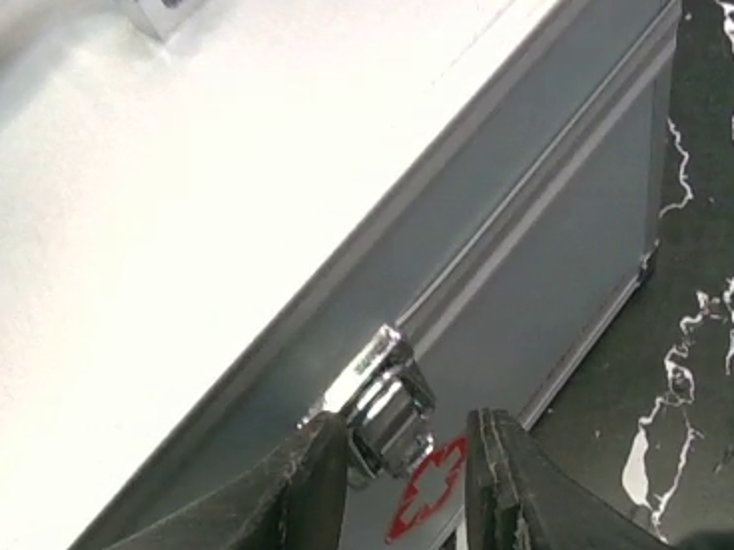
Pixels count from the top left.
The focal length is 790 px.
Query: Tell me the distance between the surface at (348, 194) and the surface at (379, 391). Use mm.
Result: 42 mm
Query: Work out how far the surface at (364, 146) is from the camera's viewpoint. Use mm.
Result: 144 mm
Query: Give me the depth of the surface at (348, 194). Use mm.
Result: 140 mm
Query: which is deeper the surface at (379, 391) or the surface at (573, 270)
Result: the surface at (573, 270)
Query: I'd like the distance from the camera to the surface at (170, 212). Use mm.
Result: 148 mm
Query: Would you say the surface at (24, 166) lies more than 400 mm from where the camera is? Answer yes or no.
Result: no
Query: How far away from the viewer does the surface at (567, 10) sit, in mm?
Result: 154 mm
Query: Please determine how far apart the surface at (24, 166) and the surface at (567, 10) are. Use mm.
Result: 111 mm
